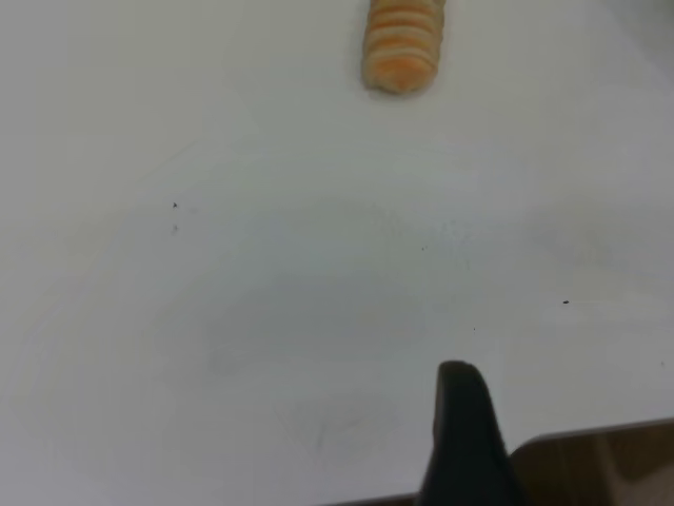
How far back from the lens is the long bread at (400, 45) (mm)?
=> 526 millimetres
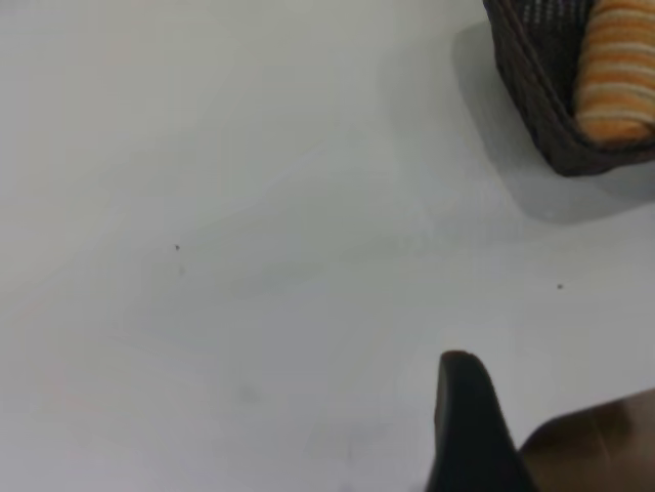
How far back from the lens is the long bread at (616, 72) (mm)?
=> 465 millimetres
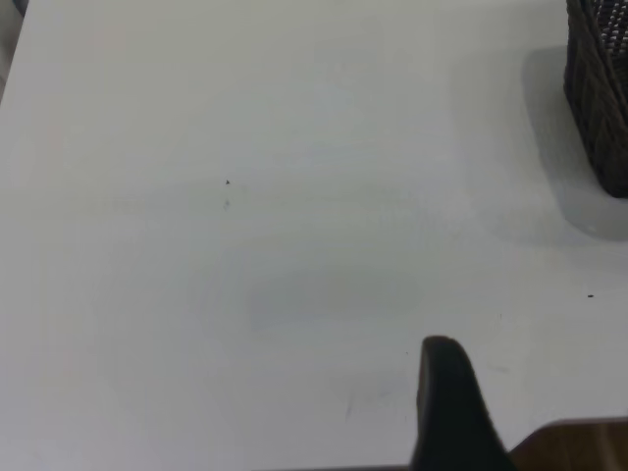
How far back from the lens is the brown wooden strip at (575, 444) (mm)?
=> 412 millimetres
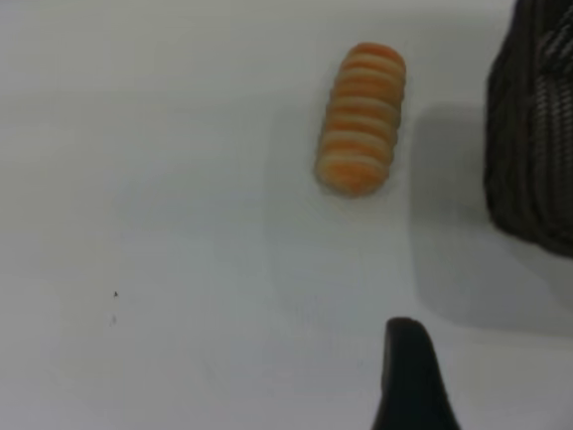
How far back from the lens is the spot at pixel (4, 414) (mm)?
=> 433 millimetres
